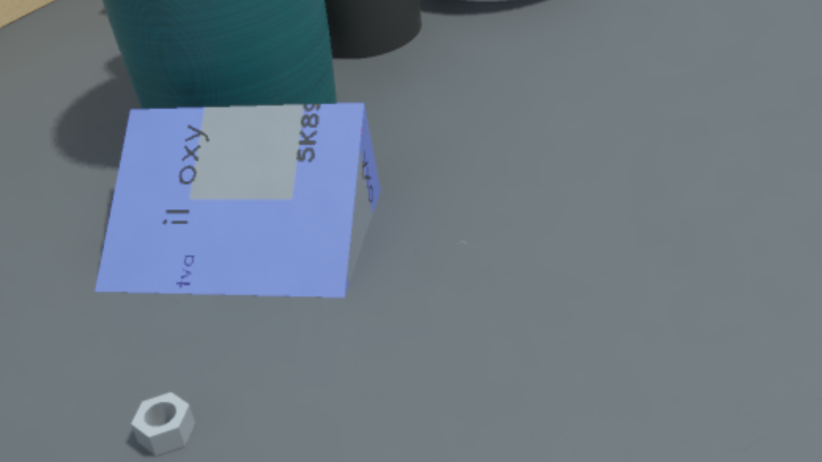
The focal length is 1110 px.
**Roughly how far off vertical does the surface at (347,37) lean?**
2°

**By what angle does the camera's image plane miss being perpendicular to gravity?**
53°

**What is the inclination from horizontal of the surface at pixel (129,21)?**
88°

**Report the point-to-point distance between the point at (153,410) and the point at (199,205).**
75 millimeters

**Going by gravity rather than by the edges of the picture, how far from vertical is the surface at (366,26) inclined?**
1°

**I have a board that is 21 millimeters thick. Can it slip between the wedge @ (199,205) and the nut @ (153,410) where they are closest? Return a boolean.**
true

